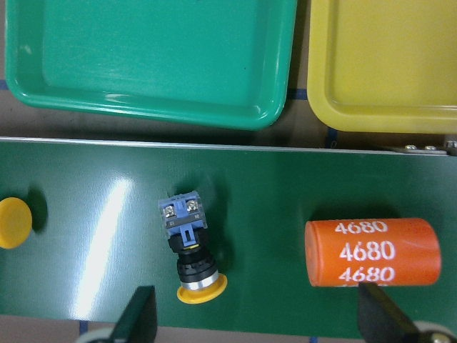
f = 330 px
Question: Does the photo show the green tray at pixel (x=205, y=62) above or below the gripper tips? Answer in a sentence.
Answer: The green tray at pixel (x=205, y=62) appears above the gripper tips in the photo.

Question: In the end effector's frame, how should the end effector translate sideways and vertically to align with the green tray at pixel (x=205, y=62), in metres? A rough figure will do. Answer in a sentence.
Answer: The in-plane displacement from the gripper axis to the green tray at pixel (x=205, y=62) amounts to 0.04 metres to the left and 0.15 metres up.

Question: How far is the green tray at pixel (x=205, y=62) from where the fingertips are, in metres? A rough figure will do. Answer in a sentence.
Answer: The straight-line distance between the gripper tips and the green tray at pixel (x=205, y=62) is 0.22 metres.

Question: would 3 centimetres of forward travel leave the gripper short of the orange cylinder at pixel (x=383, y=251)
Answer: Yes.

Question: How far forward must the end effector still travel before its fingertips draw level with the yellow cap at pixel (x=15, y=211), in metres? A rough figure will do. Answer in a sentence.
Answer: Along where the gripper points, the separation between its tips and the yellow cap at pixel (x=15, y=211) is 0.09 metres.

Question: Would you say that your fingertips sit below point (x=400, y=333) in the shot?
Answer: No.

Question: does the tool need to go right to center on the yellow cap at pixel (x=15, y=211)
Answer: No.

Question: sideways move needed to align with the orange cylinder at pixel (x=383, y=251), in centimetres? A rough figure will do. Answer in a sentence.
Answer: Taken left-right from the claw, the orange cylinder at pixel (x=383, y=251) is located 8 centimetres to the right.

